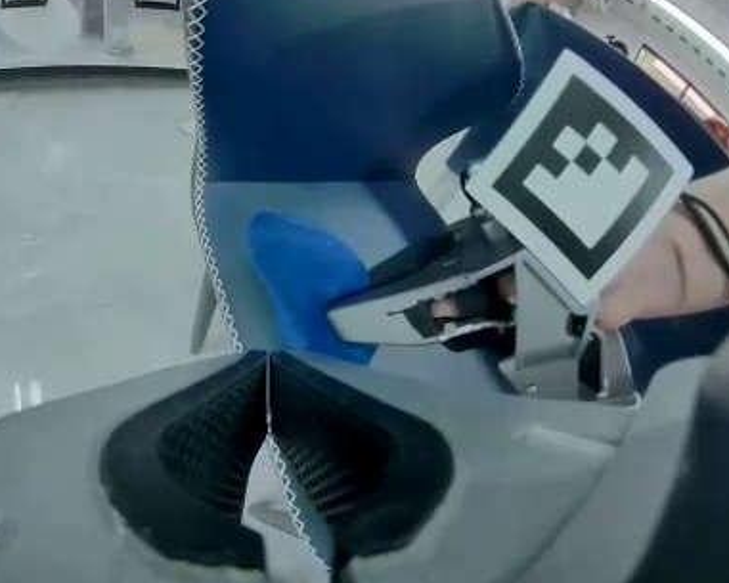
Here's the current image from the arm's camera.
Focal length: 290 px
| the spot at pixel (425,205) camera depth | 47 centimeters |
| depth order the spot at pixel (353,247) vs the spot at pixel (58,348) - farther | The spot at pixel (58,348) |
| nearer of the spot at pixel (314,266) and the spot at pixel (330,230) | The spot at pixel (314,266) |
